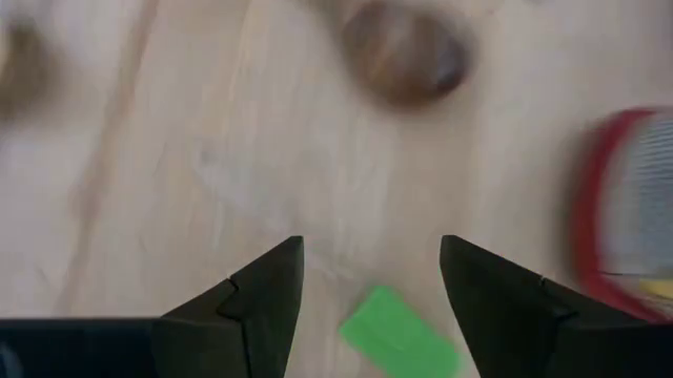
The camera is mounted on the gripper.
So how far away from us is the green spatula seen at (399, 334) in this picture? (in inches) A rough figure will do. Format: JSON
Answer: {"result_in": 7}
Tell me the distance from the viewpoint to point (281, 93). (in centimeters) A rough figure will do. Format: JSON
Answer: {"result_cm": 18}
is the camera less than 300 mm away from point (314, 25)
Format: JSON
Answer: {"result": true}
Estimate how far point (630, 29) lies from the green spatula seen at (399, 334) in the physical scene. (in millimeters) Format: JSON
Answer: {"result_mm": 234}
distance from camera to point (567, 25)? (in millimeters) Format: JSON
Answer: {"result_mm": 207}
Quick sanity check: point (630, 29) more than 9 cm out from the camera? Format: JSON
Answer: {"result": true}
